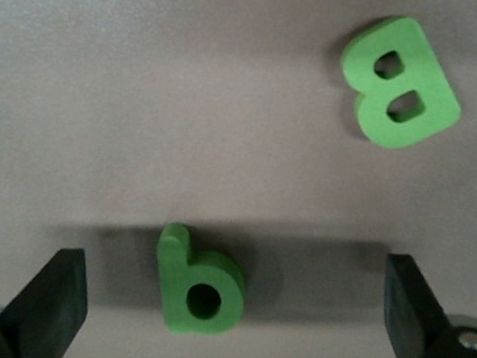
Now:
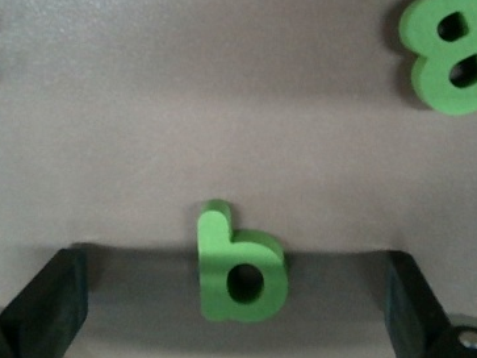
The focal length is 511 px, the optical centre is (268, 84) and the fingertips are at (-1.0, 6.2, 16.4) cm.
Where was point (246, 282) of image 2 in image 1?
[205, 299]
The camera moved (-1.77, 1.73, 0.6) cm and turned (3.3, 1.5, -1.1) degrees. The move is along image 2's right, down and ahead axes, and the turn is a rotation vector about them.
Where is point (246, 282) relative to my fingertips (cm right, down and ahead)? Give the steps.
In image 1: (205, 299)
Lens distortion: small
Corrected for the turn = (205, 299) rotated by (-3.3, -1.5, 1.1) degrees = (185, 334)
Disparity in x = 185 − 246 = -61 px
Pixels from centre = 185 − 268 = -83 px
Depth = (focal length × move right − pixels from centre × move ahead) ÷ disparity = (511 × (-1.77) − (-83) × 0.6) ÷ (-61) = (-904.47 − (-49.8)) ÷ (-61) = -854.67 ÷ (-61) = 14.0 cm
Right of the camera = (x − centre x) × depth ÷ focal length = (246 − 268) × 14.0 ÷ 511 = -0.6 cm
Down from the camera = (y − centre y) × depth ÷ focal length = (282 − 84) × 14.0 ÷ 511 = 5.4 cm
Offset = (right, down, depth) − fingertips = (-0.6, 5.4, 14.0) − (-1.0, 6.2, 16.4) = (0.4, -0.8, -2.4) cm
If I closed now, would that point be between the fingertips? yes
